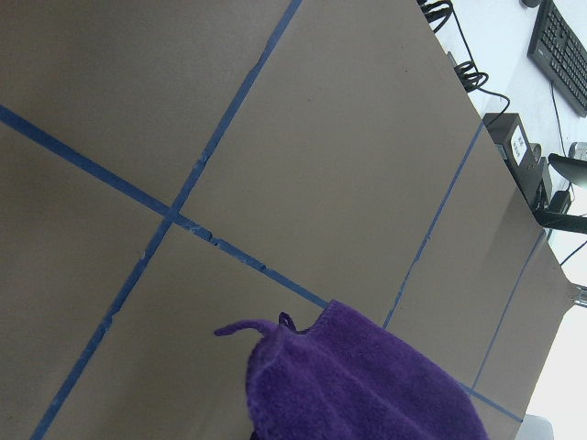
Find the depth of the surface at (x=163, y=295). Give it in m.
0.406 m
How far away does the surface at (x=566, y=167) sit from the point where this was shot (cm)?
84.6 cm
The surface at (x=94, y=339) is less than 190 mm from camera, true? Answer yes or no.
no
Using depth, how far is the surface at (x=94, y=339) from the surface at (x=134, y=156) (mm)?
163 mm
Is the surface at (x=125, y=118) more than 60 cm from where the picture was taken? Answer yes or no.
no
